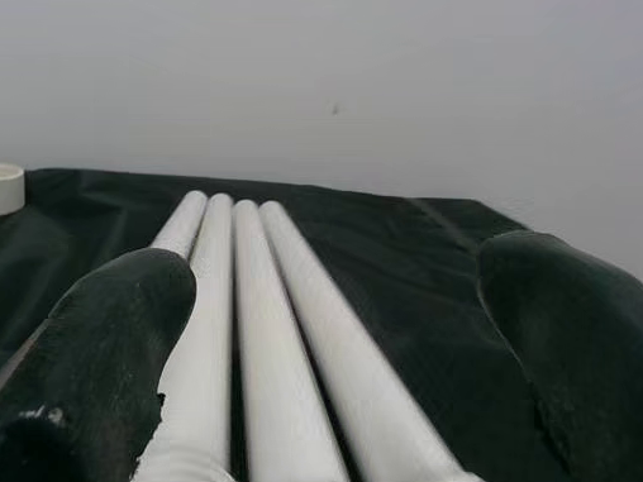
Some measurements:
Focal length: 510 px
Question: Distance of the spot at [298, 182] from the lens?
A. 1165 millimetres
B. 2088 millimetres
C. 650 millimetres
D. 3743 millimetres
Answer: C.

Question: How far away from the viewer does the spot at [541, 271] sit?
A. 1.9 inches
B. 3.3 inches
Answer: B.

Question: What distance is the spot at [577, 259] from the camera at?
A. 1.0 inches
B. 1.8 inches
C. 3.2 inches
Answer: C.

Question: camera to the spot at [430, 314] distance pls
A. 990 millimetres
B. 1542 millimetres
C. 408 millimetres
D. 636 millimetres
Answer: C.

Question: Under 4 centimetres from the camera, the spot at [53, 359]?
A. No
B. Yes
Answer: A.

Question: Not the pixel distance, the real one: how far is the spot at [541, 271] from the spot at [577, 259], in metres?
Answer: 0.006 metres

